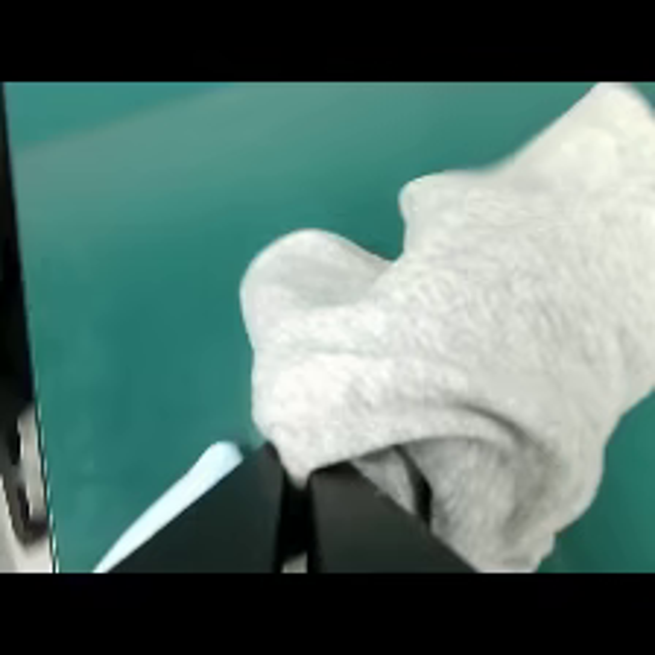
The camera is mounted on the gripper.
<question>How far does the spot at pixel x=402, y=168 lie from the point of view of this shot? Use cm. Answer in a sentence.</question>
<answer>I'd estimate 57.5 centimetres.</answer>
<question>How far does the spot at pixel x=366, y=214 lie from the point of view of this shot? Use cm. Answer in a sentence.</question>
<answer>I'd estimate 57.3 centimetres.</answer>
